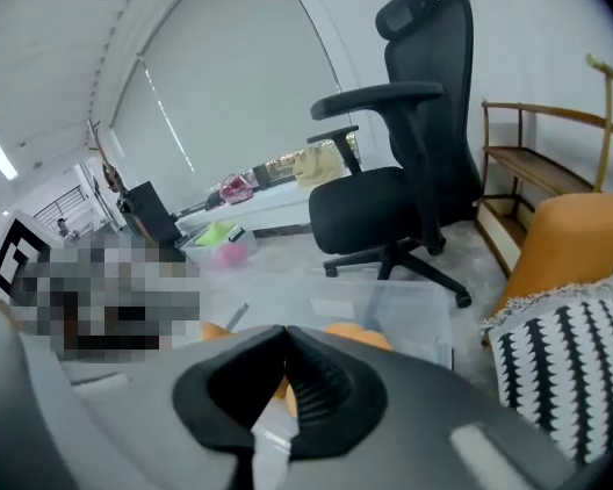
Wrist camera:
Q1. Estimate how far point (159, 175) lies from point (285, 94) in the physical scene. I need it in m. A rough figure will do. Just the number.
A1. 2.0

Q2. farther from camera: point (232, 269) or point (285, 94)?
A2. point (232, 269)

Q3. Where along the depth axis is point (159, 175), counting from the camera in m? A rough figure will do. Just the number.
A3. 1.8

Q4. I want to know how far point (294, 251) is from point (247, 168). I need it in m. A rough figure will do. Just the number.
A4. 0.8

